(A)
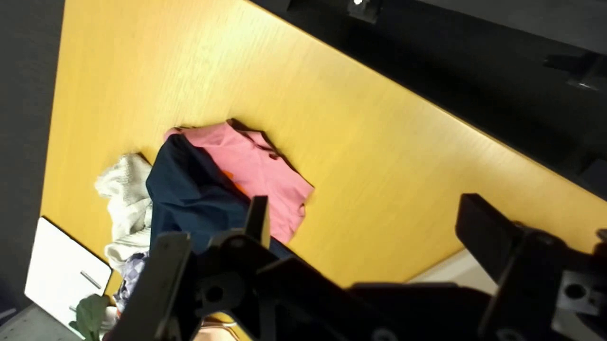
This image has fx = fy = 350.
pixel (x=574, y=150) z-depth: 40 in.
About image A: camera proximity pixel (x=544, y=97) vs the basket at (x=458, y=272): The basket at (x=458, y=272).
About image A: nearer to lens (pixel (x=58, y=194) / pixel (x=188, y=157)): Pixel (x=188, y=157).
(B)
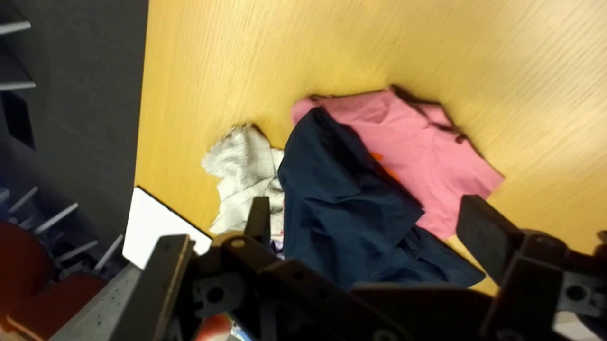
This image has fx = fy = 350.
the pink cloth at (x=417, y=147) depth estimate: 15 in.
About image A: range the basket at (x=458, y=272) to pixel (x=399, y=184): 6 in.
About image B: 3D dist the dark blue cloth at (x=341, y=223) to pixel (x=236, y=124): 8 in.
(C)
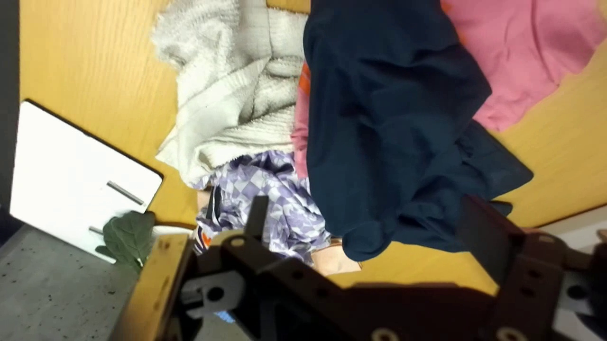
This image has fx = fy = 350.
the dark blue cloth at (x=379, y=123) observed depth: 11 in.
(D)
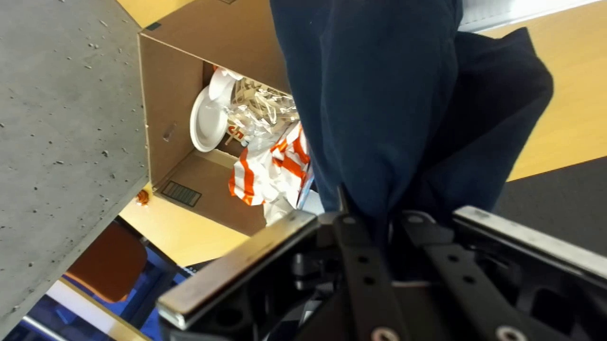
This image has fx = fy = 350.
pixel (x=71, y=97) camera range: 25 in.
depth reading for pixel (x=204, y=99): 28 in.
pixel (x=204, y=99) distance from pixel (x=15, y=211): 14 in.
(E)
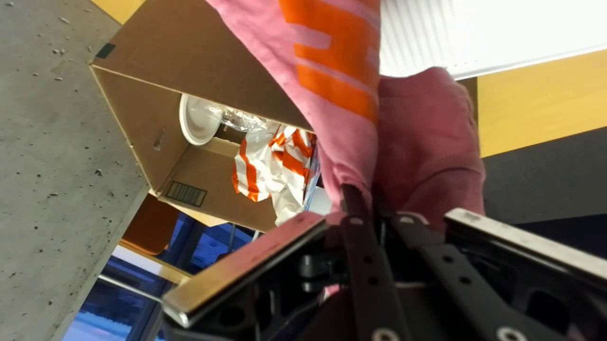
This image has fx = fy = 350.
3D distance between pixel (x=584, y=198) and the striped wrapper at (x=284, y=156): 74 in.
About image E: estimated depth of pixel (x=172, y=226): 93 in.
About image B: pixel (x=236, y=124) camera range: 20 in.
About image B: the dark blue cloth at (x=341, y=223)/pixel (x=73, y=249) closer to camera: The dark blue cloth at (x=341, y=223).
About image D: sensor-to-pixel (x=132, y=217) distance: 52 in.
